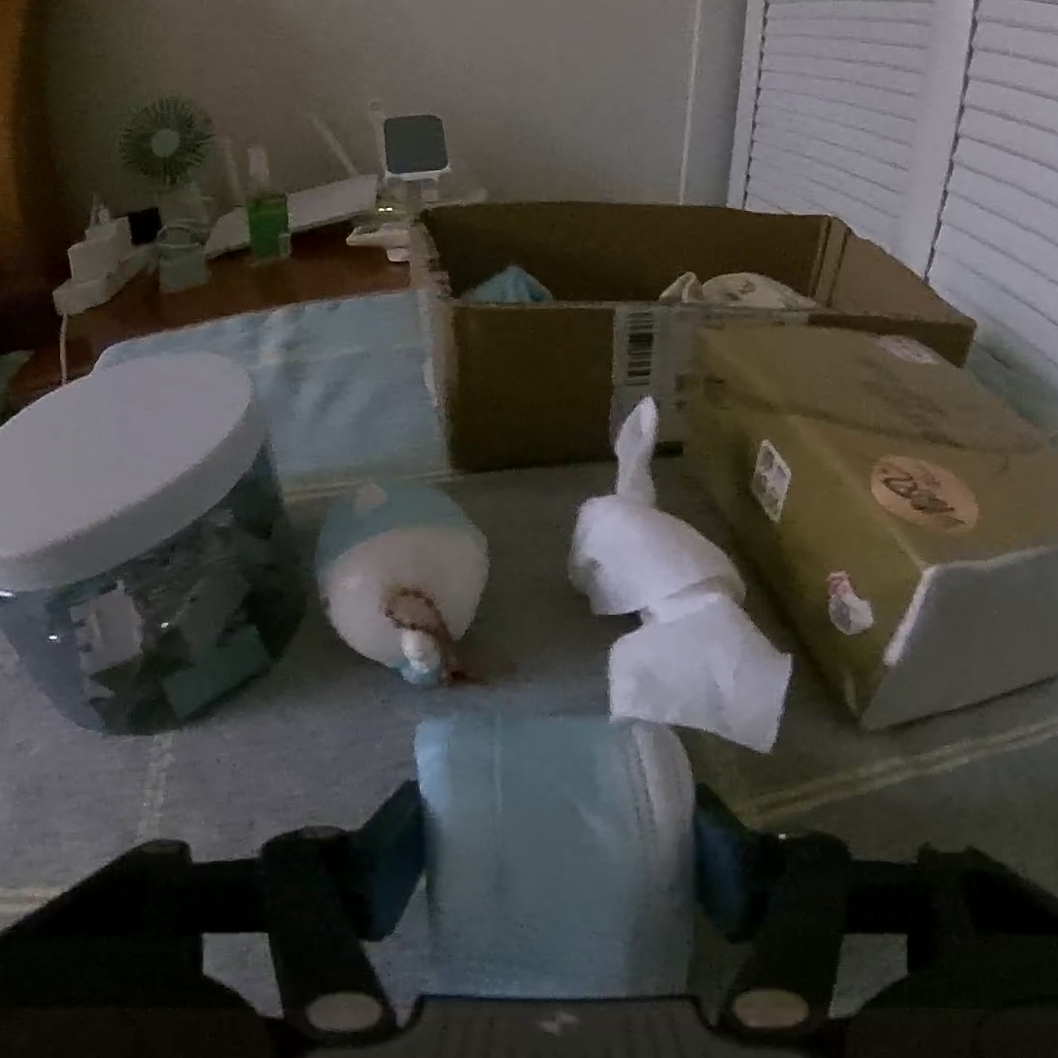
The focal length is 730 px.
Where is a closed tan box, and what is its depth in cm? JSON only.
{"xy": [906, 500], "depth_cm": 15.5}
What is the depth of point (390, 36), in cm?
63.6
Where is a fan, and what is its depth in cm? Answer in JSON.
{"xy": [163, 151], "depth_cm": 51.2}
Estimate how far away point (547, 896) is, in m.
0.111
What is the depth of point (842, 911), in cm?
7.8
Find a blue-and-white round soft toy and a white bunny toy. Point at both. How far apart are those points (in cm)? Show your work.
Blue-and-white round soft toy: pixel (406, 573), depth ≈ 16.9 cm
White bunny toy: pixel (664, 588), depth ≈ 17.9 cm
Offset across the image ≈ 6.2 cm
Depth offset = 17.9 − 16.9 = 1.0 cm
Distance = √(offset across the image² + depth offset²) = √(6.2² + 1.0²) = 6.3 cm
